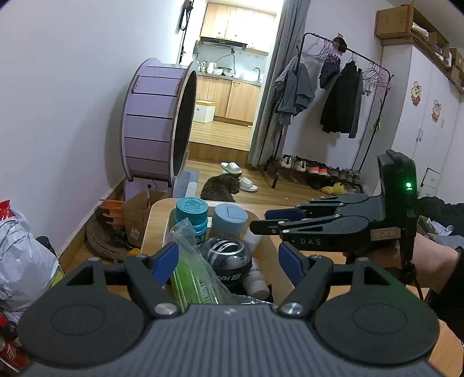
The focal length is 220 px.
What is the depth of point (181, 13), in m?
1.545
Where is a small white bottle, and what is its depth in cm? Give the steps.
Pixel: (255, 286)
Edge pixels: (243, 285), (264, 276)
Span in pixels = √((264 − 243)² + (285 − 276)²) = 23 px
True span ≈ 2.9 cm
Distance from the camera = focal length × true span / span in pixels = 220 × 2.9 / 23 = 27.7 cm
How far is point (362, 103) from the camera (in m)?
1.827
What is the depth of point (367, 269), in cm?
7.8
